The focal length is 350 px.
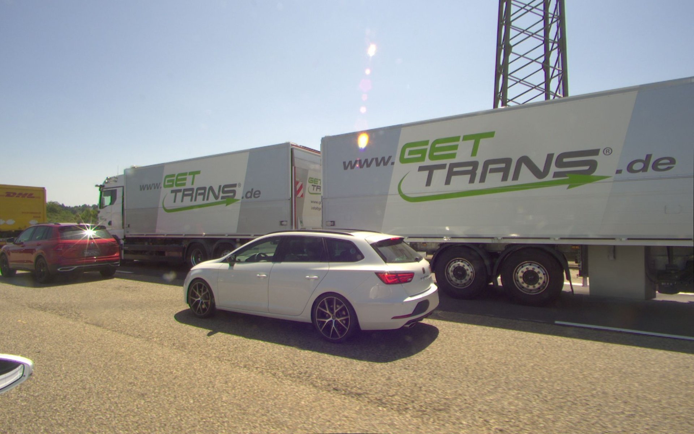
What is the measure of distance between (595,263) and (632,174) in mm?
1677

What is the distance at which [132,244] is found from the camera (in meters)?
13.3

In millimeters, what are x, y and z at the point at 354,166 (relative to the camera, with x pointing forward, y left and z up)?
(8308, -163, 1275)

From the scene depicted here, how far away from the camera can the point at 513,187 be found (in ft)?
21.9

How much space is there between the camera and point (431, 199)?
24.5ft

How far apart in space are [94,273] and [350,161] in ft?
31.3

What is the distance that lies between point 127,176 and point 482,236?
1283 centimetres

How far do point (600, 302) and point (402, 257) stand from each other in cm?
484

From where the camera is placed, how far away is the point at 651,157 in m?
5.65

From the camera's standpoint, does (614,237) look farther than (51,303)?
No

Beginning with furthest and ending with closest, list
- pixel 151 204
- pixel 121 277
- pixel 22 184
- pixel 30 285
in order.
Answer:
pixel 22 184 → pixel 151 204 → pixel 121 277 → pixel 30 285

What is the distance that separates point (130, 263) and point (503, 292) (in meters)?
14.2

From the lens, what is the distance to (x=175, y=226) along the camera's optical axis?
12.0 m

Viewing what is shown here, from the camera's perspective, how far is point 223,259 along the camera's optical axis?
5.80m

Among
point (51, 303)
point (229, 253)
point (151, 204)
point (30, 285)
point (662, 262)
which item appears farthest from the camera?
point (151, 204)

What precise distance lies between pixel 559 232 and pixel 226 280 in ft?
19.3

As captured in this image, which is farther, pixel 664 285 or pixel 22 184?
pixel 22 184

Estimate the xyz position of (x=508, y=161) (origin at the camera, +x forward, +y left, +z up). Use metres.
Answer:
(6.71, -3.04, 1.13)

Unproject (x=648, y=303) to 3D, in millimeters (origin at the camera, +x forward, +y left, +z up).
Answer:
(6930, -5883, -1495)

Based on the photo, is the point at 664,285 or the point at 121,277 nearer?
the point at 664,285

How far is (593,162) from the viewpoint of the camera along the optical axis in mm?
6033

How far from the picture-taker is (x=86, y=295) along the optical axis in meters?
7.91

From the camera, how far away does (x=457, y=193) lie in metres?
7.19
